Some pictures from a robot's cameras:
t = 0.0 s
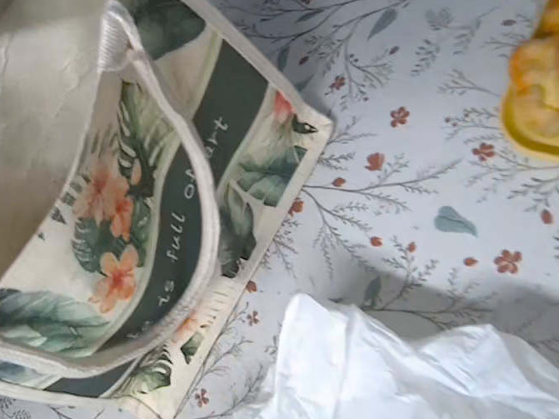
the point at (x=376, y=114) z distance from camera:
19.1 inches
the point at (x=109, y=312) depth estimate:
13.2 inches
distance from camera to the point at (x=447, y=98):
18.1 inches
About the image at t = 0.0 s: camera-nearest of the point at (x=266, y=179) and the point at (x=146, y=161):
the point at (x=146, y=161)
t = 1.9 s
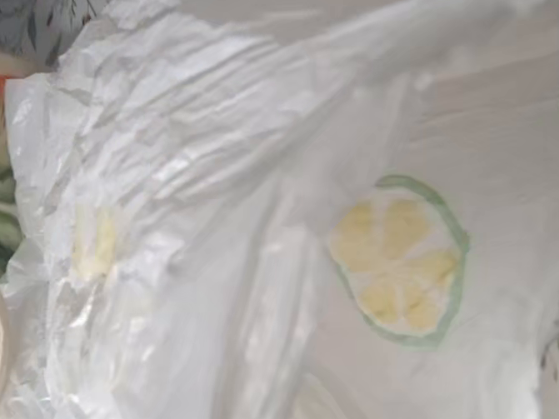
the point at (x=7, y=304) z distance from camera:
11.1 inches
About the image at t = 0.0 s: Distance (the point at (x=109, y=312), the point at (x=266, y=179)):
7.1 inches
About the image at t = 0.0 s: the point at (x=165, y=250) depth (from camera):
14.8 inches
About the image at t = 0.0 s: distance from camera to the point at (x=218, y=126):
15.7 inches
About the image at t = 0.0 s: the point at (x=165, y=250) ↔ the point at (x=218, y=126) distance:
3.6 inches
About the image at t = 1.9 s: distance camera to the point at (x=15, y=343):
10.9 inches
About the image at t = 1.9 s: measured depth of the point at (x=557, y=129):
8.4 inches
